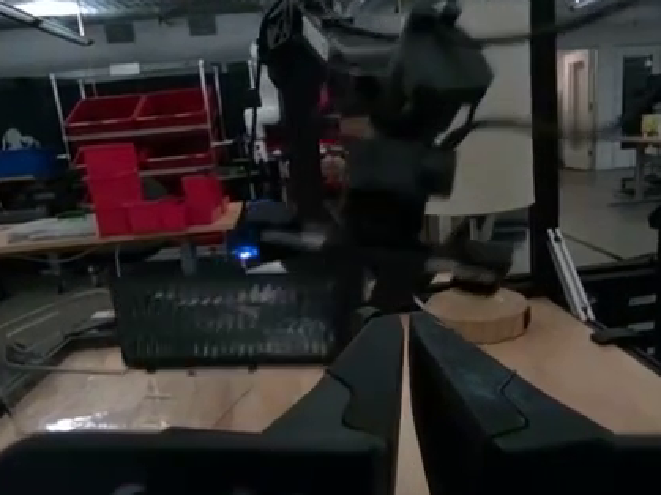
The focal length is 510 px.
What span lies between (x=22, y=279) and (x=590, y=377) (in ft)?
13.691

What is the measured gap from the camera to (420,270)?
349 mm

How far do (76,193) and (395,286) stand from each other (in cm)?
377.6

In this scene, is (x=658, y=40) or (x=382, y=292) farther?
(x=658, y=40)

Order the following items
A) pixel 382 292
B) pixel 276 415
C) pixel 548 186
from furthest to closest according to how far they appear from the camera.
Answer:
pixel 548 186 > pixel 276 415 > pixel 382 292

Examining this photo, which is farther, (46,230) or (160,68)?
(160,68)

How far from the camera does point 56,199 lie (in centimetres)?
364.2

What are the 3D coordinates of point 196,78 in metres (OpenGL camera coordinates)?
(-1.279, 1.632, -5.012)

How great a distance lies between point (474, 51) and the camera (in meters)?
0.360

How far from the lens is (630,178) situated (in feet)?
15.419

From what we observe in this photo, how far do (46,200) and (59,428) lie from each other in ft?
11.504

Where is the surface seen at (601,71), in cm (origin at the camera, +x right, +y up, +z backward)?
(258.5, 167.4, -467.2)

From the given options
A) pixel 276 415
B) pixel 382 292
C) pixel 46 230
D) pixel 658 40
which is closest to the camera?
pixel 382 292

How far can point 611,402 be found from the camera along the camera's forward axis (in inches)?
19.73

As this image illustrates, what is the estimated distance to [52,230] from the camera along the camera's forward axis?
2.387 meters

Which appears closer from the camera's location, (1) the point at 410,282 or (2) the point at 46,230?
(1) the point at 410,282

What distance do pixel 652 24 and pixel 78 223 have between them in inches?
203.04

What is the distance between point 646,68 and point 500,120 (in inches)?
205.24

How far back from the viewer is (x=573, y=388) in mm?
536

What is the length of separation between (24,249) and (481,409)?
2580mm

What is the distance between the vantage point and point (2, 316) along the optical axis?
349.7 cm

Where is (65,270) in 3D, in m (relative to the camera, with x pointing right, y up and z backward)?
(-1.869, -0.163, -3.736)

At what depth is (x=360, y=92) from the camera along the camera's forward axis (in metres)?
0.400
